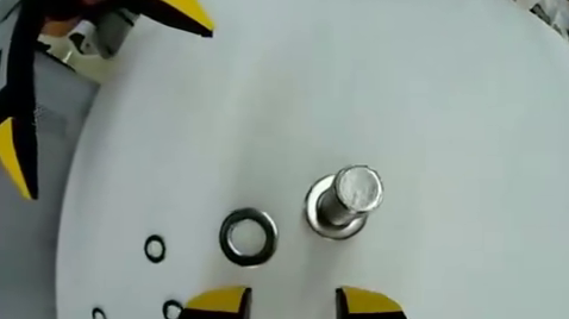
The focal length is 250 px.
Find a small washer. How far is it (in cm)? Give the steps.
Position in the image: (262, 218)
Endpoints: (248, 208), (248, 266)
Span in the image = 266 - 208 = 58 px
Real span ≈ 3.5 cm
Distance from the camera = focal length · real span / span in the image = 250 · 3.5 / 58 = 15.1 cm
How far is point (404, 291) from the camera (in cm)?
13.2
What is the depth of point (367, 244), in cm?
14.1
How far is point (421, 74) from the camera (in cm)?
16.7
